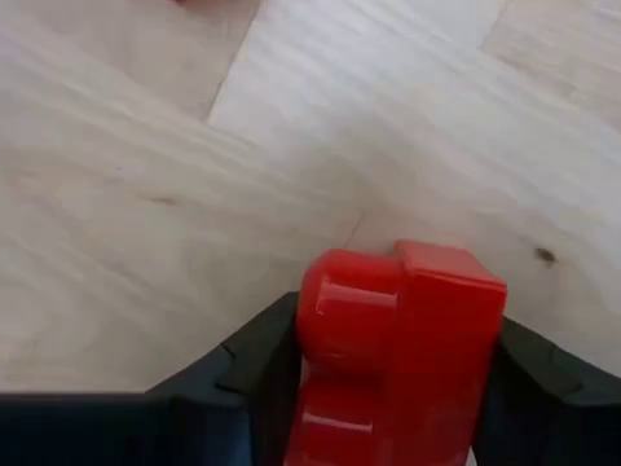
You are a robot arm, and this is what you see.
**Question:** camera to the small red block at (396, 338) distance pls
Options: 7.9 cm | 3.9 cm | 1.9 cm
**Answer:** 7.9 cm

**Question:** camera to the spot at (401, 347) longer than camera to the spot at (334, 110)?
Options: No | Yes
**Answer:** No

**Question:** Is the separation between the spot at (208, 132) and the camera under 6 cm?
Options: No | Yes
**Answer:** No

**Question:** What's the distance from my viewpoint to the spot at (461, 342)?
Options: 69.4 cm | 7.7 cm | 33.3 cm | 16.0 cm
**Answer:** 7.7 cm

